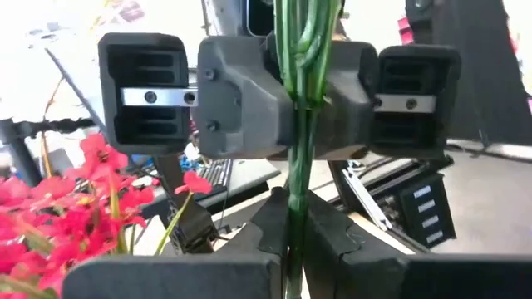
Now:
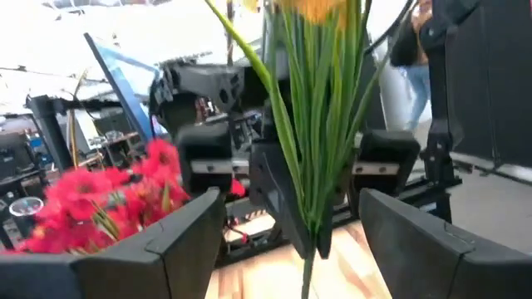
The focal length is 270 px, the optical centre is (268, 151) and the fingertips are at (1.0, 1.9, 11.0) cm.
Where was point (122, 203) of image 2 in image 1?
[60, 213]
